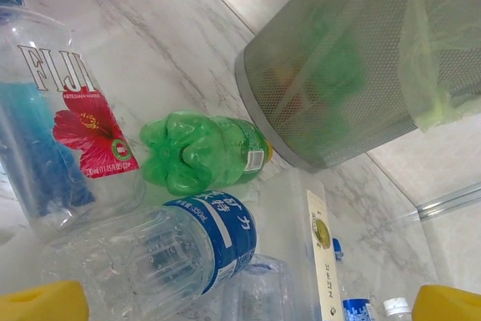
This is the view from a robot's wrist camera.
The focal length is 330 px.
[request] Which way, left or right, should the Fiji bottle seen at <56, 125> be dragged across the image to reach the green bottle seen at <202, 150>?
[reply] right
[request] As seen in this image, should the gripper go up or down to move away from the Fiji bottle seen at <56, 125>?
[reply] down
